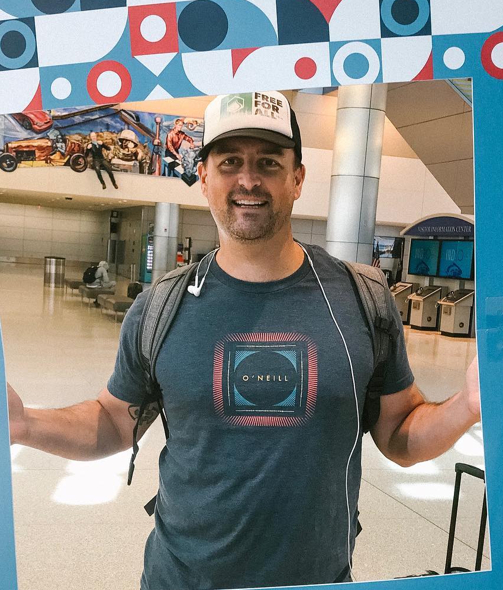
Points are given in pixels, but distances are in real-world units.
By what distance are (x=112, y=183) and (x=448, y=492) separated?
21359mm

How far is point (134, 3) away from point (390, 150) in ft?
82.2

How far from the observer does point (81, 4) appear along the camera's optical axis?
1.37 metres

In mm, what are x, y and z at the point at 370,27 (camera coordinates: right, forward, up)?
(195, 1369, 438)

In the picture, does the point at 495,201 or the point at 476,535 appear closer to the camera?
the point at 495,201

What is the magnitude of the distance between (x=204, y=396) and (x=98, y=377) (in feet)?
25.1

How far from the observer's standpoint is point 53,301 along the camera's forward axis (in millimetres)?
8672

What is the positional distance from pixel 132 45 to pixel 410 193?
2516 cm

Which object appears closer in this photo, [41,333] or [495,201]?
[495,201]

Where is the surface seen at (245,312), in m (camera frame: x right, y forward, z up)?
(-0.01, 1.51, -0.03)

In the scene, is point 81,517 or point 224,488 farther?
point 81,517

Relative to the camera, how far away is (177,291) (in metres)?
1.59

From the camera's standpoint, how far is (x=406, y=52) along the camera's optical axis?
4.52 ft

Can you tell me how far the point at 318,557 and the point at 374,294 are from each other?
528 mm

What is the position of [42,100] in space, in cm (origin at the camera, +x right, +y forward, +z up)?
(-35, 138, 32)

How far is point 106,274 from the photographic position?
21.1m

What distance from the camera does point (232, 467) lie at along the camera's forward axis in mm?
1491

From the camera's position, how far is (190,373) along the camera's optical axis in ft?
4.91

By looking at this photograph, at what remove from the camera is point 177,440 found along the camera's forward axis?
61.8 inches

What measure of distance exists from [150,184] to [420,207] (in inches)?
342

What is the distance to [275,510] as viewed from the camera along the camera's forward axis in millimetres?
1501

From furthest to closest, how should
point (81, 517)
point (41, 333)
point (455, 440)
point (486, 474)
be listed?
1. point (41, 333)
2. point (81, 517)
3. point (455, 440)
4. point (486, 474)

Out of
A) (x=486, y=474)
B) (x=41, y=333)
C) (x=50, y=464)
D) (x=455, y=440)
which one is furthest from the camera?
(x=41, y=333)
